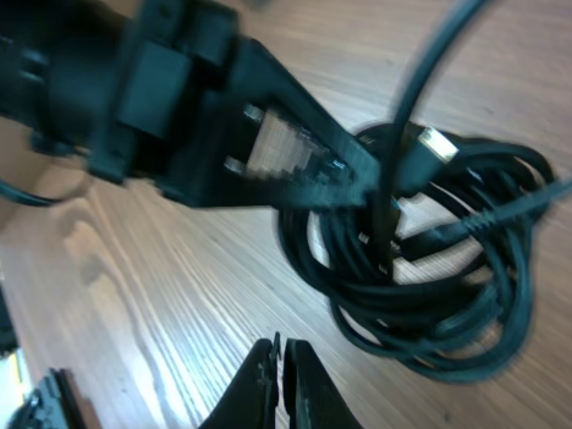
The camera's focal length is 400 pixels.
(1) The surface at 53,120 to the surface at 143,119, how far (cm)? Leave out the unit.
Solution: 5.1
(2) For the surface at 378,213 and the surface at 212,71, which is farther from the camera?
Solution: surface at 378,213
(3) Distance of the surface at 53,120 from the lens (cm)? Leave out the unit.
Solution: 14.8
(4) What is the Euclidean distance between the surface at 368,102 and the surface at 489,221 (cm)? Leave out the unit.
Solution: 30.7
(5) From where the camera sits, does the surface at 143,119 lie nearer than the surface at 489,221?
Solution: Yes.
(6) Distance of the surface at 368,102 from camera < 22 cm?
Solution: No.
